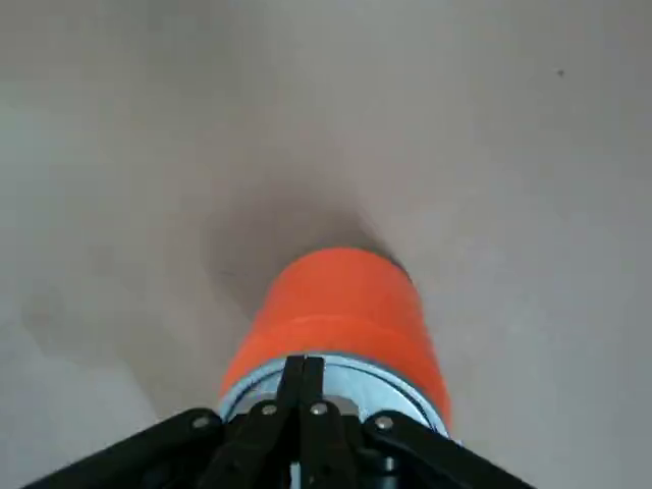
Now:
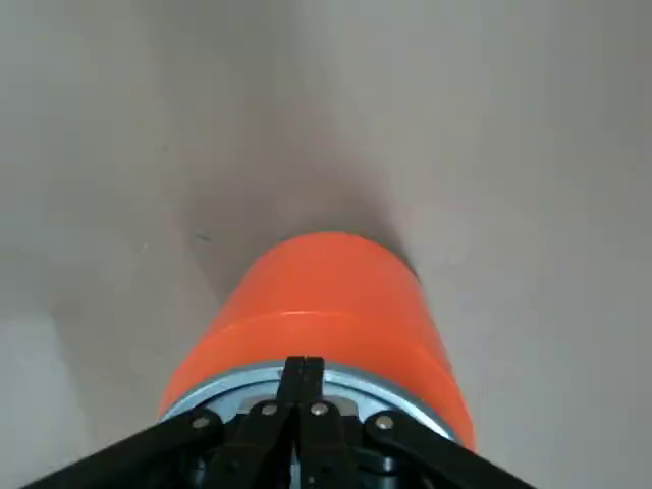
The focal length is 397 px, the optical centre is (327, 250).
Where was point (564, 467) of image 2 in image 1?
[563, 405]
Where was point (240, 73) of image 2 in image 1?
[226, 137]
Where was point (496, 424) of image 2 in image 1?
[495, 378]
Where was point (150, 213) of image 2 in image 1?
[178, 257]
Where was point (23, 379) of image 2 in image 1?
[105, 408]
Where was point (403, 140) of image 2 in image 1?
[363, 161]
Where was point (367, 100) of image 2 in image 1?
[327, 137]
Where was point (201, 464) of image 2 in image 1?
on the gripper
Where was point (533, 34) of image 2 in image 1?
[445, 59]
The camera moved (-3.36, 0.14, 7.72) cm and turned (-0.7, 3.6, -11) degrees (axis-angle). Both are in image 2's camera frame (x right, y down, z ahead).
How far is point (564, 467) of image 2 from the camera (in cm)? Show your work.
Match in image 1: (563, 405)
Lens distortion: small
With the camera's turn undone = (563, 405) rotated by (0.7, -3.6, 11) degrees = (498, 433)
Shift in x = 498 − 564 = -66 px
Pixels from centre = 498 − 327 = 171 px
Depth = (focal length × move right − pixels from centre × move ahead) ÷ shift = (397 × (-3.36) − 171 × 7.72) ÷ (-66) = (-1333.92 − 1320.12) ÷ (-66) = -2654.04 ÷ (-66) = 40.2 cm
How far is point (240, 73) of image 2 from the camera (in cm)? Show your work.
Match in image 1: (226, 137)
Lens distortion: small
With the camera's turn undone = (226, 137) rotated by (0.7, -3.6, 11) degrees = (223, 110)
Shift in y = 110 − 73 = 37 px
Pixels from centre = 110 − 250 = -140 px
Depth = (focal length × move down − pixels from centre × move ahead) ÷ shift = (397 × 0.14 − (-140) × 7.72) ÷ 37 = (55.58 − (-1080.8)) ÷ 37 = 1136.38 ÷ 37 = 30.7 cm
